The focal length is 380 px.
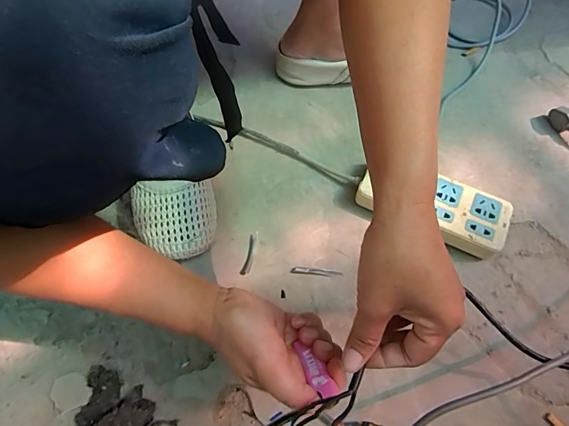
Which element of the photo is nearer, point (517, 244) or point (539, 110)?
point (517, 244)

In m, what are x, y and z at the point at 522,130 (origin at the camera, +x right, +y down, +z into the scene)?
(0.365, -0.127, 0.568)

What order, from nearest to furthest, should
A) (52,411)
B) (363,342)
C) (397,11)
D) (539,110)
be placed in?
(397,11)
(363,342)
(52,411)
(539,110)

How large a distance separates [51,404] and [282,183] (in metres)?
0.377

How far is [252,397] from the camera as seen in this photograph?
0.424 m

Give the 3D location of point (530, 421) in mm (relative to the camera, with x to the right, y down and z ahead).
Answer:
(261, 221, 406)

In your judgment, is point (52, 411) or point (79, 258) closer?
point (79, 258)

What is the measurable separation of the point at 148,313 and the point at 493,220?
40.6 cm

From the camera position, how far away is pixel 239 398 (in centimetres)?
42.8

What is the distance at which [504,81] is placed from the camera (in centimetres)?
61.4

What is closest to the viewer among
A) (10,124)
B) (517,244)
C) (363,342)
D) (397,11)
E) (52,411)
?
(10,124)

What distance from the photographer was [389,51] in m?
0.252

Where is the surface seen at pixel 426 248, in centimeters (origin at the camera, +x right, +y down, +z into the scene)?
(9.4, 2.3, 25.1)

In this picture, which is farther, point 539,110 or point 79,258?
point 539,110

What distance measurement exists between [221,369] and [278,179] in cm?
25.4

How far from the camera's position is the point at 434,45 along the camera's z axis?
253 mm

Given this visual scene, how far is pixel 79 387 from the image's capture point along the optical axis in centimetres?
44.7

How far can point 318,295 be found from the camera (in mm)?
465

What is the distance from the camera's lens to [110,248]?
1.028 feet

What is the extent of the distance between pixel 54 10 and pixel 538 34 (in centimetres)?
78.2

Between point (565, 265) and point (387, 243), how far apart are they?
1.223 feet

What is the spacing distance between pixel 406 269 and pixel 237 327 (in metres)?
0.135

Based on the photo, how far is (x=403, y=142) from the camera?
0.810ft
